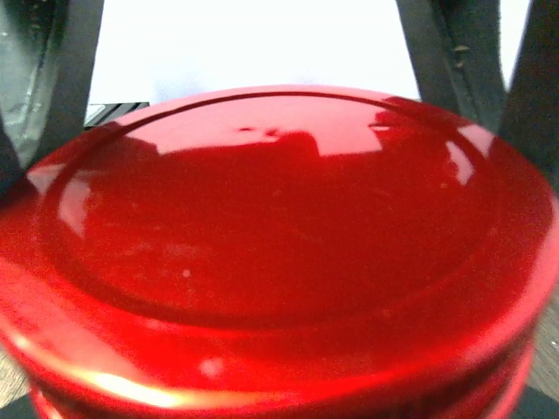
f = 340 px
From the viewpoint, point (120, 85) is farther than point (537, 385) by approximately 406 mm.
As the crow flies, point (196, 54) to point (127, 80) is 119 mm.
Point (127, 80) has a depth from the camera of 546 mm.
